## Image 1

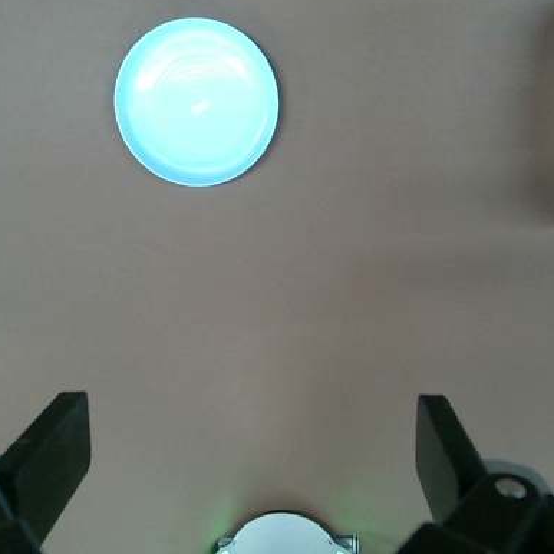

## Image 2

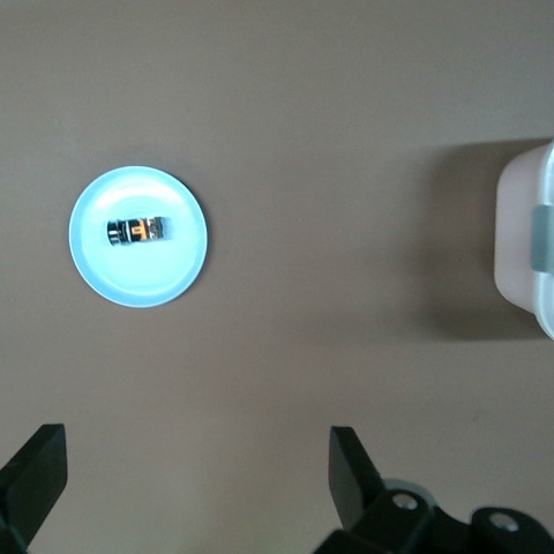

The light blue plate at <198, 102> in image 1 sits 62.4 centimeters from the camera.
